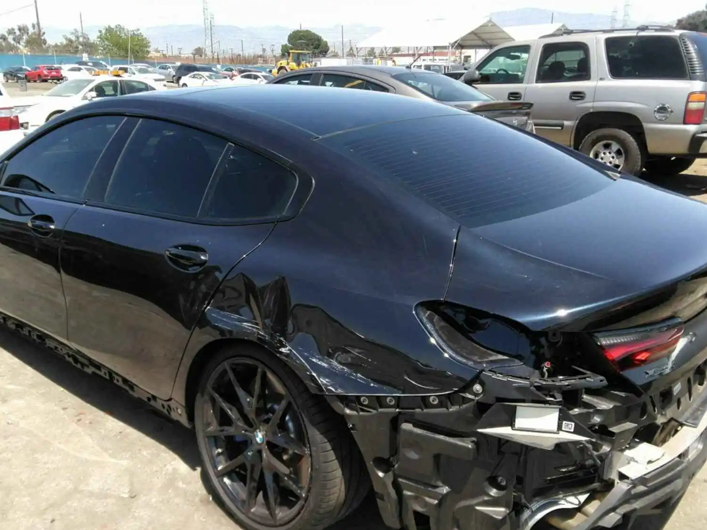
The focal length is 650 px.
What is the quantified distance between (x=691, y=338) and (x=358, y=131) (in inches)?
55.2

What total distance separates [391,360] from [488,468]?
41 centimetres

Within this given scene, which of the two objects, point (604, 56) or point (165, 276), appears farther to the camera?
point (604, 56)

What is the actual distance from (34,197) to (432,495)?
8.47ft

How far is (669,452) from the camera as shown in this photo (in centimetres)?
209

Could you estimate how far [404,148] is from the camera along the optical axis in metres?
2.57

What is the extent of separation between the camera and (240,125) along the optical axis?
2.62 m

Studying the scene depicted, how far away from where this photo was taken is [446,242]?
6.67 feet

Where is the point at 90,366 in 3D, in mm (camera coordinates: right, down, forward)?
(-1291, 497, 3163)

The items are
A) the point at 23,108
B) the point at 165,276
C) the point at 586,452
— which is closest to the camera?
the point at 586,452

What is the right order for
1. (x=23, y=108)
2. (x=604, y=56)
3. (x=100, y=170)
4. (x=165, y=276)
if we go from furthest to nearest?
(x=23, y=108), (x=604, y=56), (x=100, y=170), (x=165, y=276)

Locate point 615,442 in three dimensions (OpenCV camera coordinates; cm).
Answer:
(75, 51, 189)

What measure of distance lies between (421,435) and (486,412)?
8.6 inches

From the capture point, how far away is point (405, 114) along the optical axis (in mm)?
2972

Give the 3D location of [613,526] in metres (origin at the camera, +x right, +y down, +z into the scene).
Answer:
(0.78, 0.79, 1.99)

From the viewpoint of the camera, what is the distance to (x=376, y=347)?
1.99m

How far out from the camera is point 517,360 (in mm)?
1828

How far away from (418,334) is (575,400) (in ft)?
1.54

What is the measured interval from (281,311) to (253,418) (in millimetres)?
467

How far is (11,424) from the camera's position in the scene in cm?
327

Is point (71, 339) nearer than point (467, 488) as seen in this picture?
No

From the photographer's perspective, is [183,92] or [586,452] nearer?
[586,452]

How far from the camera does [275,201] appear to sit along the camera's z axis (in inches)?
95.1
